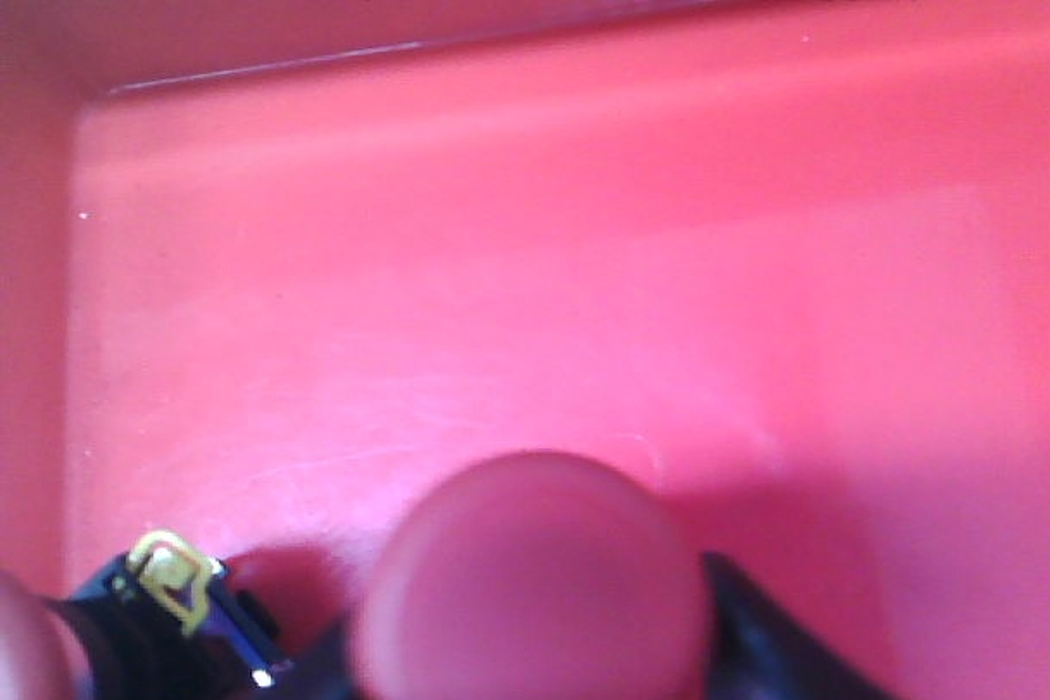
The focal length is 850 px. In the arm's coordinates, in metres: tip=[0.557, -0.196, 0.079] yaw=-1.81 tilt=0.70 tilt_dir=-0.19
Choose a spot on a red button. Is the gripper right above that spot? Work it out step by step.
Red button: at (537, 647)
Spot straight below the gripper: (567, 626)
Offset right in the image ≈ -0.002 m
Offset up in the image ≈ -0.005 m
Image right, in the arm's axes = (cos(yaw), sin(yaw)) = (cos(-1.81), sin(-1.81)) = (-0.237, -0.972)
Image up, in the arm's axes = (-sin(yaw), cos(yaw)) = (0.972, -0.237)
Move = offset right × image right + offset up × image up = -0.002 × (-0.237, -0.972) + (-0.005) × (0.972, -0.237) = (-0.004, 0.003) m
Target = tip + move = (0.557, -0.196) + (-0.004, 0.003) = (0.553, -0.193) m
Distance to move = √((-0.004)² + 0.003²) = 0.005 m
Lined up (within 0.02 m)? 0.005 < 0.02, so yes
